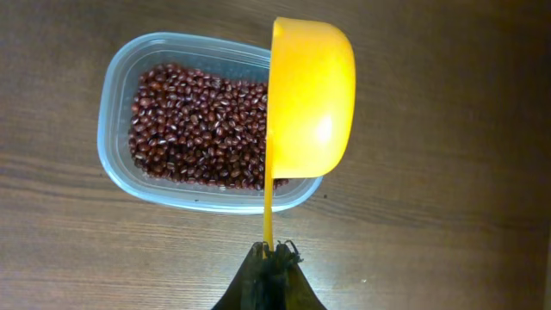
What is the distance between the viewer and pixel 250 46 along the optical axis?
0.202m

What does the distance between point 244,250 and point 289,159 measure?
19.6 centimetres

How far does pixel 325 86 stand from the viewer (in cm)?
10.1

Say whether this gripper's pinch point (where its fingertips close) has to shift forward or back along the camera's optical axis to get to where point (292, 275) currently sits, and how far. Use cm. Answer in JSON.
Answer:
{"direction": "back", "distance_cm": 2.6}

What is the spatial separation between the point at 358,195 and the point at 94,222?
25.9 centimetres

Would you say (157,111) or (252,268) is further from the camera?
(157,111)

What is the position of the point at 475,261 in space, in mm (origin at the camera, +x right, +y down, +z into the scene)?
(253, 133, 345)

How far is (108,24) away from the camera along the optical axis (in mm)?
247

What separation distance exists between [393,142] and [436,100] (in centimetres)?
7.9

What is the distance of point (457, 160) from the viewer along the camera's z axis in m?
0.339

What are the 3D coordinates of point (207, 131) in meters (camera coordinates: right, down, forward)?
(-0.054, -0.019, 0.228)

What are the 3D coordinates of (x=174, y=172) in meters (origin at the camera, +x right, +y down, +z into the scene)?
(-0.077, 0.014, 0.219)

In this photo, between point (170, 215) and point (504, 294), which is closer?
point (170, 215)

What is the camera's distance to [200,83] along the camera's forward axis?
8.81 inches

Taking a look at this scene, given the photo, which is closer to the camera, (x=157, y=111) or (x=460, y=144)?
(x=157, y=111)

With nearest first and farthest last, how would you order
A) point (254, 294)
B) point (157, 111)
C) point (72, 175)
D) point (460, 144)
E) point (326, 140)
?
1. point (254, 294)
2. point (326, 140)
3. point (157, 111)
4. point (72, 175)
5. point (460, 144)

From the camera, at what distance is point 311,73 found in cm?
10.0

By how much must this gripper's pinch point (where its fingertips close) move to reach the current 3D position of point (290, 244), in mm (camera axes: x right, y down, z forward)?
(18, 57, 192)

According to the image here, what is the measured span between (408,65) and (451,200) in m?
0.170

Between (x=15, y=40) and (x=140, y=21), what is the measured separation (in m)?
0.099

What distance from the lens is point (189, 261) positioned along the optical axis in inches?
10.34

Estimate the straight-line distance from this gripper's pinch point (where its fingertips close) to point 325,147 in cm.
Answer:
4.3

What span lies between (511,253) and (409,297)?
0.528 ft

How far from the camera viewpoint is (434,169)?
0.331 metres

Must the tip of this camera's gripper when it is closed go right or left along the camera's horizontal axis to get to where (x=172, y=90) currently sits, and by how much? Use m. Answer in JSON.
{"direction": "left", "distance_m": 0.078}

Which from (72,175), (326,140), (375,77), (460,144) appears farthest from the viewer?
(460,144)

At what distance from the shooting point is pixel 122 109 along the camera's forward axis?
0.633 feet
